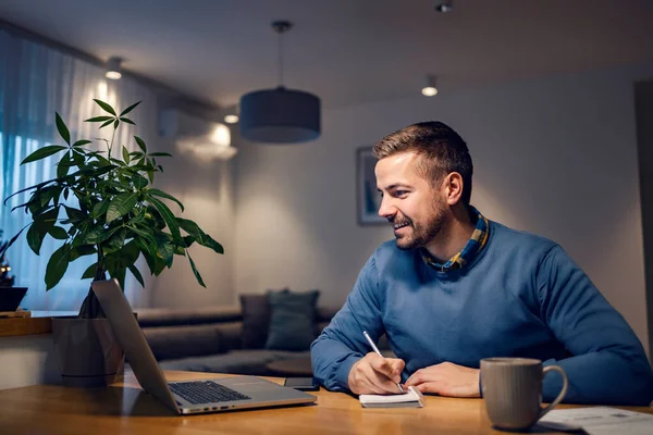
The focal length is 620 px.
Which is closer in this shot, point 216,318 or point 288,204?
point 216,318

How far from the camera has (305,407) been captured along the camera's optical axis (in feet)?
3.62

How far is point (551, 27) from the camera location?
13.4ft

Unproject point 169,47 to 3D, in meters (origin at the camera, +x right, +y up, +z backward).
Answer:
(-1.12, 1.21, -4.42)

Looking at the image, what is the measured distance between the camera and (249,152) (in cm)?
624

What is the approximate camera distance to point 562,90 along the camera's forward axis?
5062 millimetres

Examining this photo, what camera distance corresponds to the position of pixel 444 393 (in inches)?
47.9

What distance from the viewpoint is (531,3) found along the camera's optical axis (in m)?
3.72

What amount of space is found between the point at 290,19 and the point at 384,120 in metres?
1.93

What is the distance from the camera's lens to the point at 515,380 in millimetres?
861

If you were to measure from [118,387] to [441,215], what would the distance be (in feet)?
2.87

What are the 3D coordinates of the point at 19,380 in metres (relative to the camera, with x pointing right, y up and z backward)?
(-0.69, -0.37, -1.40)

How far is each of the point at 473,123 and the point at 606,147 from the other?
1.06 m

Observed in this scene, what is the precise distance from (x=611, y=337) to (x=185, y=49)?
3852mm

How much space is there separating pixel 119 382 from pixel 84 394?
163 mm

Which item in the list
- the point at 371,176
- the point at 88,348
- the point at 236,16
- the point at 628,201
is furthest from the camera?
the point at 371,176

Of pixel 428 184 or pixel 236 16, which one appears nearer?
pixel 428 184

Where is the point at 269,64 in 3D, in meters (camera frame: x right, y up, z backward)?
(-0.44, 1.17, -4.75)

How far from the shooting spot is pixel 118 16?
390 centimetres

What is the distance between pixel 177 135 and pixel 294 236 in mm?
1467

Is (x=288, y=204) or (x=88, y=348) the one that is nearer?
(x=88, y=348)

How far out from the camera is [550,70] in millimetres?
4941

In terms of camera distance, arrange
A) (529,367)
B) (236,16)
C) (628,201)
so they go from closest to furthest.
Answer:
(529,367) < (236,16) < (628,201)
